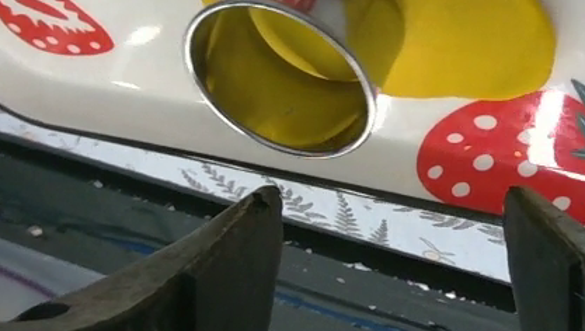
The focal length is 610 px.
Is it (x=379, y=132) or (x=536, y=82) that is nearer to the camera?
(x=536, y=82)

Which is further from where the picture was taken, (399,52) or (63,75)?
(63,75)

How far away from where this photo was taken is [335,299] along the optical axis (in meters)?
0.362

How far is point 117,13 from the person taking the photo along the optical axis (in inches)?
9.94

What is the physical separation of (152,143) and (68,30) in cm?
6.6

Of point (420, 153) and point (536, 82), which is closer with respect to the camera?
point (536, 82)

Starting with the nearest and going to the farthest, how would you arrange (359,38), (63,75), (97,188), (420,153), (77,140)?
(359,38) < (420,153) < (63,75) < (77,140) < (97,188)

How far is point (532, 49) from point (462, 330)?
202 mm

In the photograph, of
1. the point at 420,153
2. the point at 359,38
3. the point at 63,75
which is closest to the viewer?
the point at 359,38

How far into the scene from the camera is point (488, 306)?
0.301 meters

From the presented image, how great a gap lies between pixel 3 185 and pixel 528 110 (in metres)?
0.359

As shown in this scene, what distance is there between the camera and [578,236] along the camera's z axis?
0.100 m

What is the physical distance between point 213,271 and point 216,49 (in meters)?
0.107

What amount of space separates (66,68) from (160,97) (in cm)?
4.9

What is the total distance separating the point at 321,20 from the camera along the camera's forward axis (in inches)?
6.32

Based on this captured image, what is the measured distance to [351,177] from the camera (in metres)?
0.264

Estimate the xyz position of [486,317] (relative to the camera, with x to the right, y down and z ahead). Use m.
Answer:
(0.101, 0.079, 0.309)

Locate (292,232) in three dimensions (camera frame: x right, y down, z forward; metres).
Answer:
(0.001, 0.035, 0.330)

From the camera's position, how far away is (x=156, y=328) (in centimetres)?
7.8

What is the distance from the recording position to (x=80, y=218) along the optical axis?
42.2 centimetres

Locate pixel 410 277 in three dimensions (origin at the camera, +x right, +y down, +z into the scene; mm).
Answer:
(62, 58, 314)

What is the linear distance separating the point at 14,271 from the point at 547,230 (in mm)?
531

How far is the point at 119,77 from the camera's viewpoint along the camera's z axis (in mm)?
284
